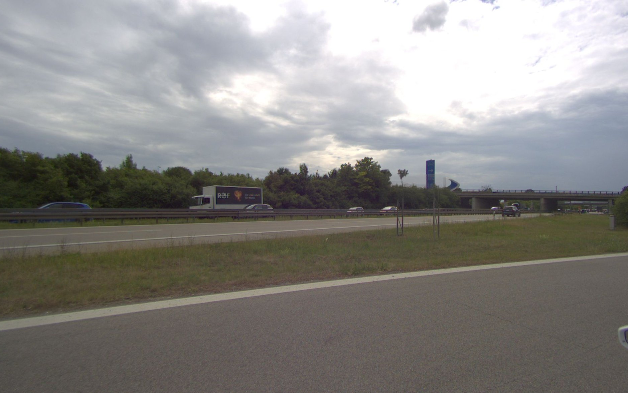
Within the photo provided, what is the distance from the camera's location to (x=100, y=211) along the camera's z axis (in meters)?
18.5

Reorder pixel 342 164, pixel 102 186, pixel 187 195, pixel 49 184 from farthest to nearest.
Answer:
1. pixel 342 164
2. pixel 187 195
3. pixel 102 186
4. pixel 49 184

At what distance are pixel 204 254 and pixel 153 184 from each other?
1349 inches

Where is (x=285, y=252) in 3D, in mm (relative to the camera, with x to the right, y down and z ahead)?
(-785, 1489, 9162)

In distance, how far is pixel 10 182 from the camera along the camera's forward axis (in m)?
31.0

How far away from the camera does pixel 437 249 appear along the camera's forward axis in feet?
33.3

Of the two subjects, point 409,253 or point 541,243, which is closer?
point 409,253

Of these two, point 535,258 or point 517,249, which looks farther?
point 517,249

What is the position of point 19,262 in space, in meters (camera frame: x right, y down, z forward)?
(-6.04, 1.30, 6.77)

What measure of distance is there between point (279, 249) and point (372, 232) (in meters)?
6.84

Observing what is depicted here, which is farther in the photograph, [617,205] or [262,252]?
[617,205]

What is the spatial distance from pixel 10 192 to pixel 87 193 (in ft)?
21.7

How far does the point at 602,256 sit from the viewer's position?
350 inches

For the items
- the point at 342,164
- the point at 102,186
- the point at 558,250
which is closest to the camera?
the point at 558,250

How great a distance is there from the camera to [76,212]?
17.7 metres

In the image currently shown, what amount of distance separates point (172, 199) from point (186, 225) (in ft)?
82.8

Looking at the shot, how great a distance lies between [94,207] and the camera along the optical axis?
60.8 ft

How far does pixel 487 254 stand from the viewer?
871 cm

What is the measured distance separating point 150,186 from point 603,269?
4014 centimetres

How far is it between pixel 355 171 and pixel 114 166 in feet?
154

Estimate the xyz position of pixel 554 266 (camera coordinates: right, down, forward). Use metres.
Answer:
(5.47, 1.53, 7.45)

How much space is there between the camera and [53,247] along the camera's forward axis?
9.00 metres

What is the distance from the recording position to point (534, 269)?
23.2ft
